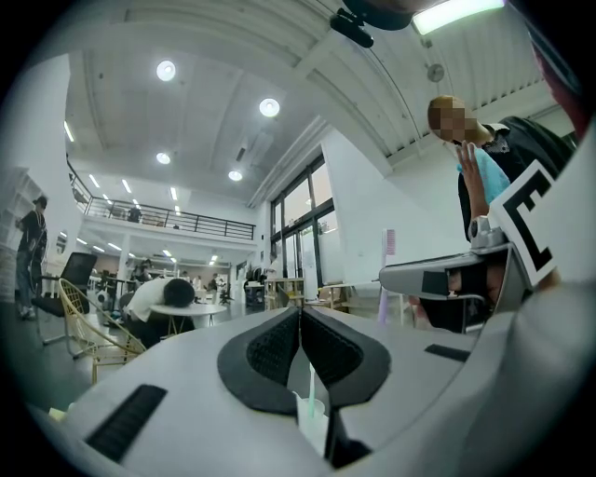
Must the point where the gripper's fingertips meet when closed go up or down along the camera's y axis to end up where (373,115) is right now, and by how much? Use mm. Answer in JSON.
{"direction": "up", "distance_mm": 1564}

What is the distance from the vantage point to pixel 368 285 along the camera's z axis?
1995 millimetres

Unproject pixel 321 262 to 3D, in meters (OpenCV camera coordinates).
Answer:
(0.553, 0.594, 3.418)

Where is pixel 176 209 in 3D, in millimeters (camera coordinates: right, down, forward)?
(-4894, -1163, 4502)

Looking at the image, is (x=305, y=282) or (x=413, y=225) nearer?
(x=413, y=225)

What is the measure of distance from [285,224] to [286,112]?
346.9 centimetres

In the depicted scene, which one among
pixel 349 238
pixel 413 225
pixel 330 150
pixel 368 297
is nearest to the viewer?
pixel 413 225

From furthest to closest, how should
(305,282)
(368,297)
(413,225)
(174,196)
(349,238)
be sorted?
(174,196) > (305,282) > (349,238) > (368,297) > (413,225)

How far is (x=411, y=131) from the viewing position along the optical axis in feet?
4.59

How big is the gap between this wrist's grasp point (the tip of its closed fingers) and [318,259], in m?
3.42

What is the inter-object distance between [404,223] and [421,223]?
241mm

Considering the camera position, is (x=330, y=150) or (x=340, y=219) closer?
(x=340, y=219)

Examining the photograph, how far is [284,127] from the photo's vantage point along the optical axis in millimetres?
3502

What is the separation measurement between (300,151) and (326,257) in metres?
3.20

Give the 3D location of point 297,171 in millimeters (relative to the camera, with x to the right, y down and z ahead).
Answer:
(-60, -2195, 4386)

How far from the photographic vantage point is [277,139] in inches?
152.37

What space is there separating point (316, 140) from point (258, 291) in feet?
16.08

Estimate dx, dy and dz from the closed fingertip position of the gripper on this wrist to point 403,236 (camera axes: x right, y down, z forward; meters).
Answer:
(1.503, -0.084, 1.658)

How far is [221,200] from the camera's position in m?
5.53

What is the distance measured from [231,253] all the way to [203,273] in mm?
1576

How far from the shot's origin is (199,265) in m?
5.29

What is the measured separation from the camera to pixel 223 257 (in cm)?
569.2

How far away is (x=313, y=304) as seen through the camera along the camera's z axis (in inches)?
82.96

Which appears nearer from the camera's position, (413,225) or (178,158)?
(413,225)

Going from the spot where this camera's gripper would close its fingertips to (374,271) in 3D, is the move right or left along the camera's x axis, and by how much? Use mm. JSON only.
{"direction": "right", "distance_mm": 1190}

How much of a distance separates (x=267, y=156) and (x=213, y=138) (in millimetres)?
1908

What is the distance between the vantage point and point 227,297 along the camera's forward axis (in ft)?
18.21
